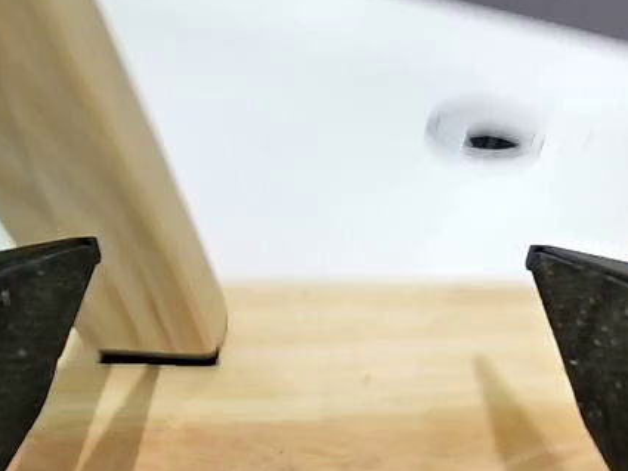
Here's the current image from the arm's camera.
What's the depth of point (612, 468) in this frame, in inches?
Somewhere near 2.9 in.
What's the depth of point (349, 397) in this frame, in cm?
Somewhere near 13.2 cm.
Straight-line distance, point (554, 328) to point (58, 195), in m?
Roughly 0.114 m in a straight line.
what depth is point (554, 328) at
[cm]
It's 9.1 cm away.
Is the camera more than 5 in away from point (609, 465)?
nope
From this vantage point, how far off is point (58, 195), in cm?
Roughly 10.7 cm from the viewpoint.
